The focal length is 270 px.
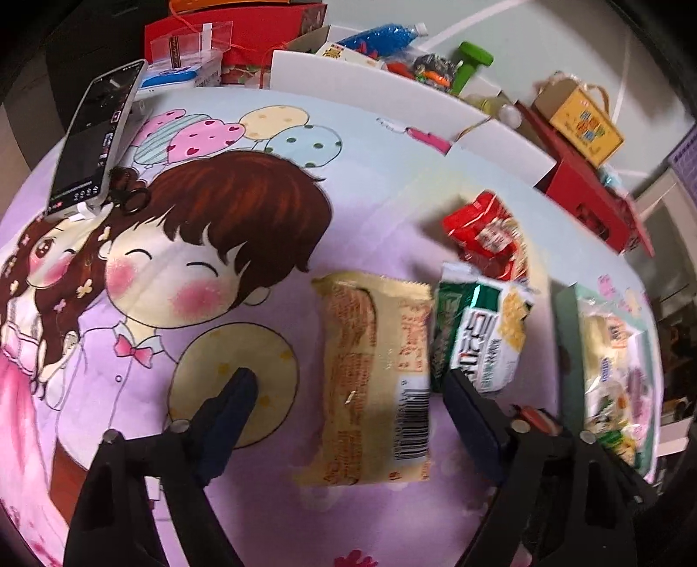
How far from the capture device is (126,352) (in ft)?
0.329

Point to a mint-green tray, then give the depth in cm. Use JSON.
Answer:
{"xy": [566, 331], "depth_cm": 17.2}

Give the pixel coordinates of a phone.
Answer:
(93, 139)

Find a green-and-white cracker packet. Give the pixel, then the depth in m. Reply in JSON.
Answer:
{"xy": [479, 331], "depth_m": 0.116}

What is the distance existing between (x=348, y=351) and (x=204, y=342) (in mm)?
69

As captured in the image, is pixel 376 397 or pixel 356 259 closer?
pixel 376 397

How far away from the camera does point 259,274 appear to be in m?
0.135

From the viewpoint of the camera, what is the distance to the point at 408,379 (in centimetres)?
10.3

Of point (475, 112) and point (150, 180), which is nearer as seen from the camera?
point (150, 180)

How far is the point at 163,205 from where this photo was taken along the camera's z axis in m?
0.135

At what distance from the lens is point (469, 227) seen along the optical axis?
0.144 metres

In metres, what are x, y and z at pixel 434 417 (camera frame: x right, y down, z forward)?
(0.048, 0.063, 0.130)

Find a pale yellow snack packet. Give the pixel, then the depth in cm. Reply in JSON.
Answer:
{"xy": [374, 374], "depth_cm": 9.9}

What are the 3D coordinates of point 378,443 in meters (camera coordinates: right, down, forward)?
(0.012, 0.057, 0.095)

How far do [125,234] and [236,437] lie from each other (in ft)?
0.448

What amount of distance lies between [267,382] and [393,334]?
0.202 ft

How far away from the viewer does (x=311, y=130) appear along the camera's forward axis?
193 mm

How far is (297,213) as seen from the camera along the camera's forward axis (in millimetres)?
157

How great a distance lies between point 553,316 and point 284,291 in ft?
0.734

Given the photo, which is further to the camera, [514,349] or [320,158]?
[320,158]

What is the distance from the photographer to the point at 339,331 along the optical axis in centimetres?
11.1

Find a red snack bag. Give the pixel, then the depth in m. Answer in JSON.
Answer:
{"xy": [487, 235], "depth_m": 0.138}
